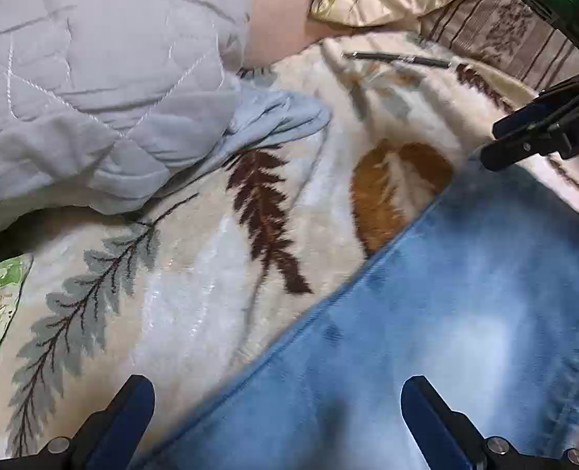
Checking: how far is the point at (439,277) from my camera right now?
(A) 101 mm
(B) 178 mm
B
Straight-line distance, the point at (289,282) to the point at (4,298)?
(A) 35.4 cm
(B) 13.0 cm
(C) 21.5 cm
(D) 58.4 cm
C
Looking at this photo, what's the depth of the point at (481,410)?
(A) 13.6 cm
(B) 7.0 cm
A
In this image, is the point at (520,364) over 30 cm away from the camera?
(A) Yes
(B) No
B
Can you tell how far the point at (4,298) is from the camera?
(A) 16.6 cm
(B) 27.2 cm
A
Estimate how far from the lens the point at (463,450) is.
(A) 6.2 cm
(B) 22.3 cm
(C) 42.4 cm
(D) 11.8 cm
A
